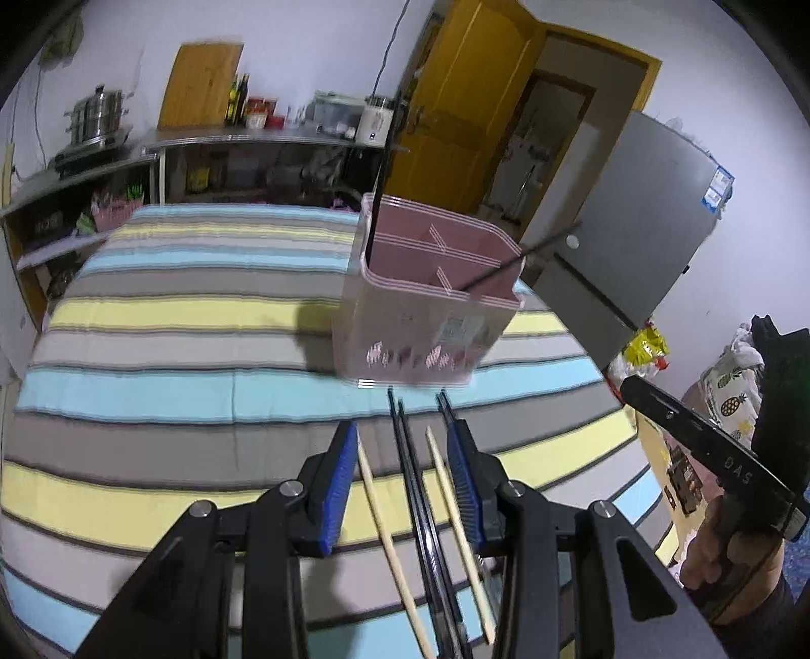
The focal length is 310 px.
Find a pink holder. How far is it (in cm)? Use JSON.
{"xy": [403, 323], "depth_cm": 24.2}
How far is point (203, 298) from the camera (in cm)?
28.1
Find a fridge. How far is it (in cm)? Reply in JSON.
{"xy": [614, 296], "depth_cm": 99.5}
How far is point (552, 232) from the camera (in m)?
2.645
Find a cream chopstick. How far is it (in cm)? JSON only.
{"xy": [409, 598], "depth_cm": 16.1}
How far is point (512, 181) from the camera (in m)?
3.374
